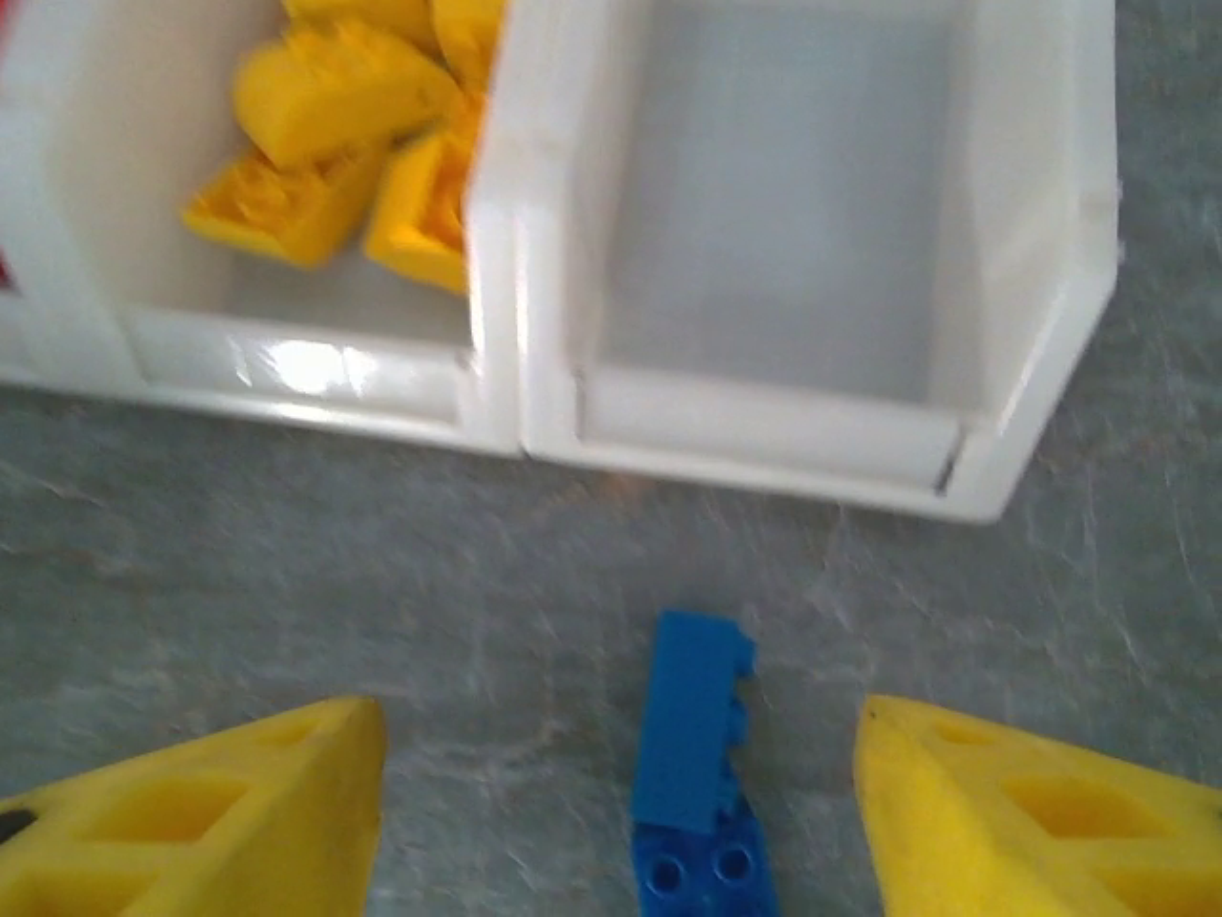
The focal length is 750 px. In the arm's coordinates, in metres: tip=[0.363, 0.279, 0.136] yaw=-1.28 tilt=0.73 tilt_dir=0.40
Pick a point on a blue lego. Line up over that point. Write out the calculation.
Blue lego: pixel (692, 717)
Where the gripper would land: (657, 698)
Gap right in the picture ≈ 0.008 m
Gap up in the picture ≈ -0.004 m
Picture right, in the arm's axes = (cos(yaw), sin(yaw)) = (cos(-1.28), sin(-1.28)) = (0.287, -0.958)
Picture up, in the arm's axes = (-sin(yaw), cos(yaw)) = (0.958, 0.287)
Move = gap right · picture right + gap up · picture up = 0.008 · (0.287, -0.958) + (-0.004) · (0.958, 0.287) = (-0.002, -0.009) m
Target = tip + move = (0.363, 0.279) + (-0.002, -0.009) = (0.361, 0.270) m
Length of the move = √((-0.002)² + (-0.009)²) = 0.009 m
Lined up before the move (within 0.02 m)? 0.009 < 0.02, so yes
